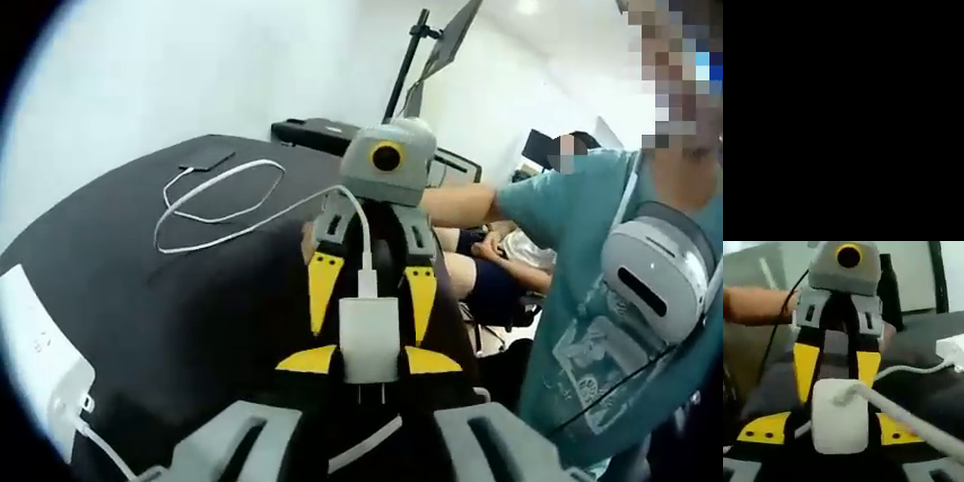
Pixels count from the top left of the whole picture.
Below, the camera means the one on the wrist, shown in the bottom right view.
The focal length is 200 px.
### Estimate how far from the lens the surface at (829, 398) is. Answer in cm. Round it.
11 centimeters or so.

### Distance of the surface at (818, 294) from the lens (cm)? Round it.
Depth: 20 centimeters.

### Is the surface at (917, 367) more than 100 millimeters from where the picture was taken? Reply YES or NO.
YES

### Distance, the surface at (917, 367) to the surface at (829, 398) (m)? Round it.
Somewhere around 0.22 meters.

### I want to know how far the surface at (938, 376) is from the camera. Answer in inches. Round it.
10 inches.

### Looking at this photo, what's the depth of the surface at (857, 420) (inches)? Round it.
It's roughly 4 inches from the lens.

